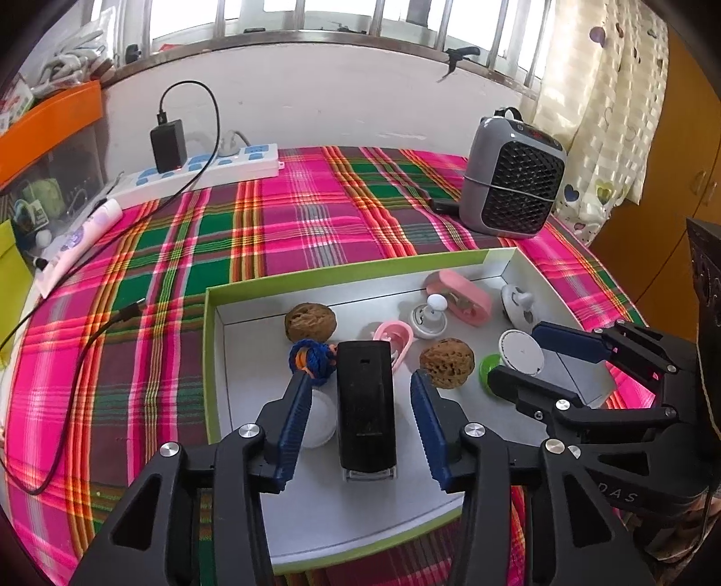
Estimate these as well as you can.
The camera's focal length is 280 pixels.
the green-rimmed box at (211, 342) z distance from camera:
5.2 inches
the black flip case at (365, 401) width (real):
1.0 inches
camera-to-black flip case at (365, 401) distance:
4.5 inches
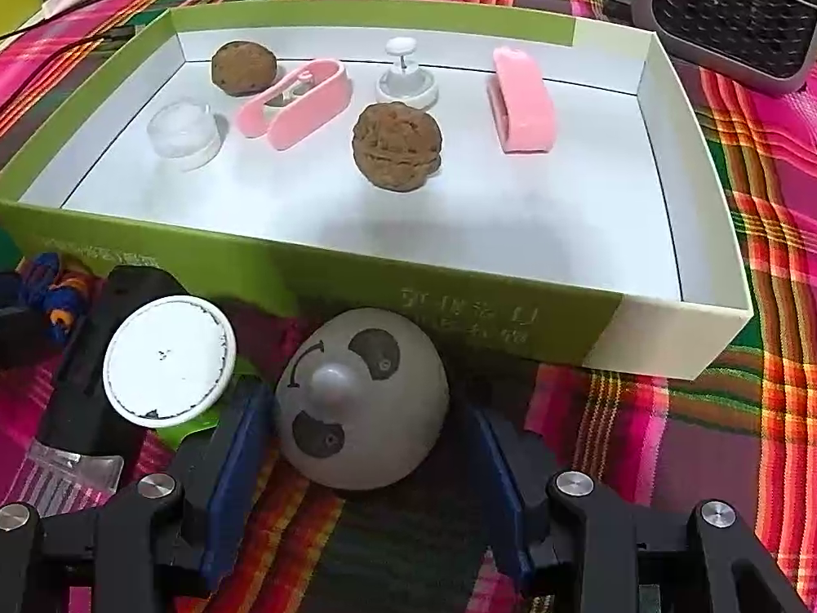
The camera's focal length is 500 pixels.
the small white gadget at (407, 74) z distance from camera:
7.3 inches
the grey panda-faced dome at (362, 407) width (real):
1.6 inches
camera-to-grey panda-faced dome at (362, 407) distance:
4.2 inches
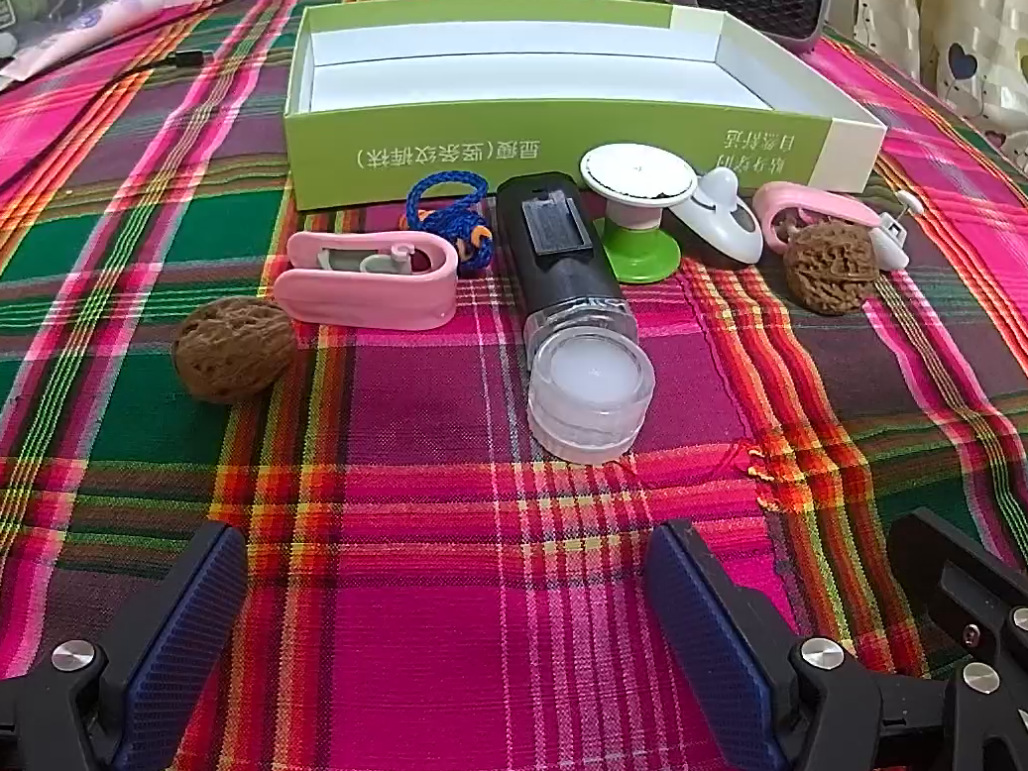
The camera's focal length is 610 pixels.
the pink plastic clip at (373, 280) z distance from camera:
5.9 inches
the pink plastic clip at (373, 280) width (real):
1.0 inches
